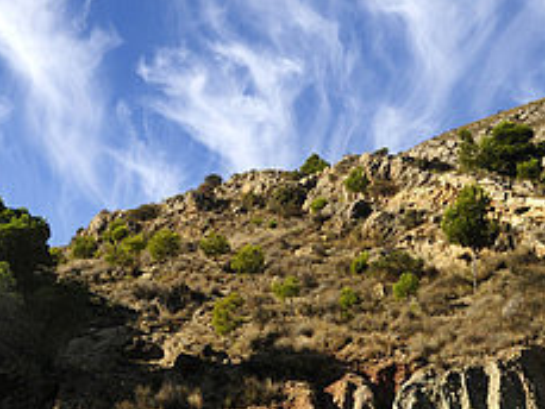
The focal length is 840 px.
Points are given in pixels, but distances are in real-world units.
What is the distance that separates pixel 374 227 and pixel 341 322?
55.5ft

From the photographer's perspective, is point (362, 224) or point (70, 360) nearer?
point (70, 360)

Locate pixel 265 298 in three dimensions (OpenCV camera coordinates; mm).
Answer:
(-383, 4822, 43123)

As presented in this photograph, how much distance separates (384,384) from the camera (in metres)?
31.3

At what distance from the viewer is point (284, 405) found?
3087 centimetres

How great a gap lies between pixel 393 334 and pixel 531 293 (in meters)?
5.84

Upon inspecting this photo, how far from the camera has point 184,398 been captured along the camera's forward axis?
3244 centimetres

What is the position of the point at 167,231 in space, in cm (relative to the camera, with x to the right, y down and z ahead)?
(-760, 200, 6081)

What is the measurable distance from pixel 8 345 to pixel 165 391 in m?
9.14

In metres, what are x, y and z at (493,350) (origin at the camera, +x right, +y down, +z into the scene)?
(8.06, 5.35, 30.98)

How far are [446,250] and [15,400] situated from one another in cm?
2311

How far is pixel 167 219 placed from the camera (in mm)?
69068

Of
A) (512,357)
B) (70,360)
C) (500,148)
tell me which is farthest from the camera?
(500,148)

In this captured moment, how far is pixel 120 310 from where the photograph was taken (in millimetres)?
43849

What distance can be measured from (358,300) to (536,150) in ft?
112

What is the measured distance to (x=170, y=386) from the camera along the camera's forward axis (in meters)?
32.8

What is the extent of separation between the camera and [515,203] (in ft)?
147

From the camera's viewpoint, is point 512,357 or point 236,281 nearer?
point 512,357

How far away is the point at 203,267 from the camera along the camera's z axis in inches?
2068

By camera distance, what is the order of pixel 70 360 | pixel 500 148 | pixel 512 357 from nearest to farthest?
pixel 512 357 → pixel 70 360 → pixel 500 148

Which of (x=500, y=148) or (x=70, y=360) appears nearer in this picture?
(x=70, y=360)

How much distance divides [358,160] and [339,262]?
18.0 meters

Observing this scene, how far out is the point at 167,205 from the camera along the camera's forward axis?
237ft
